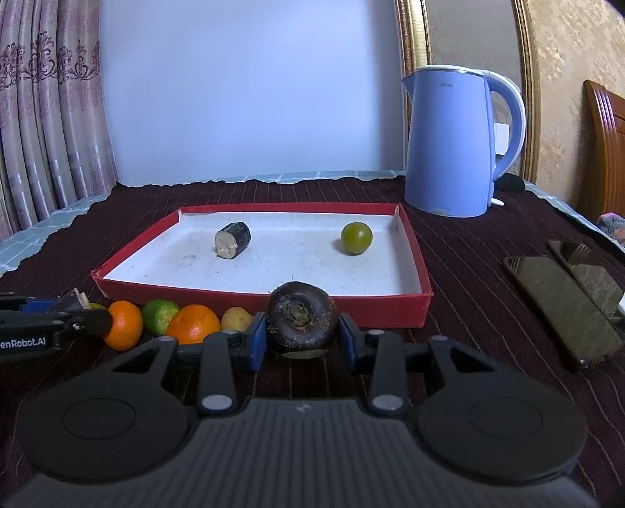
Relative to the camera, the maroon cloth sits at a depth of 216mm.
As for the blue kettle and the green fruit at (356, 235), the farther away is the blue kettle.
The estimated width of the green fruit at (356, 235) is 33mm.
